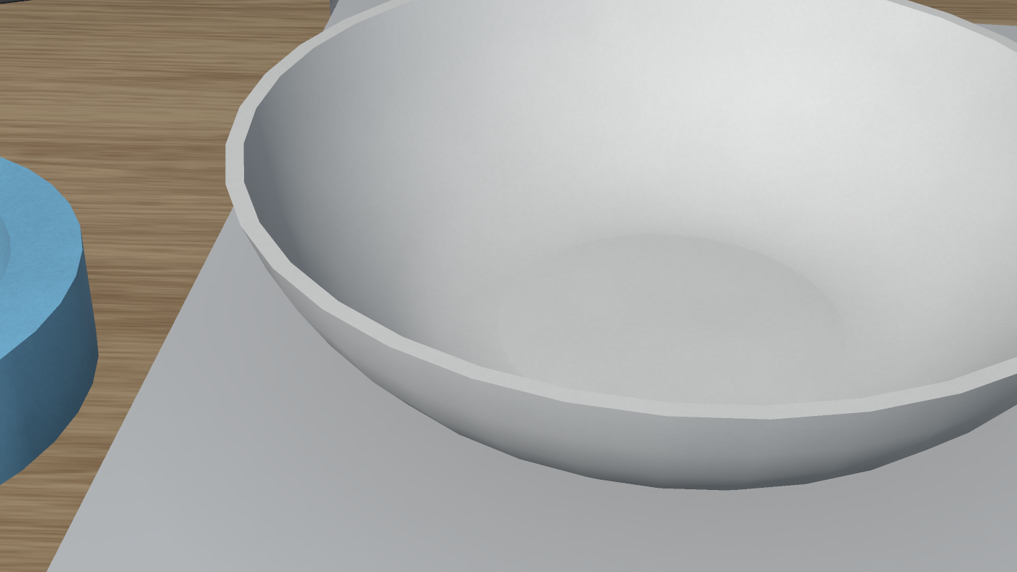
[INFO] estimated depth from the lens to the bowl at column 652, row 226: 33 cm
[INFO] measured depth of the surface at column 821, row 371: 29 cm
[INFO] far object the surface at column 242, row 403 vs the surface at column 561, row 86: the surface at column 561, row 86
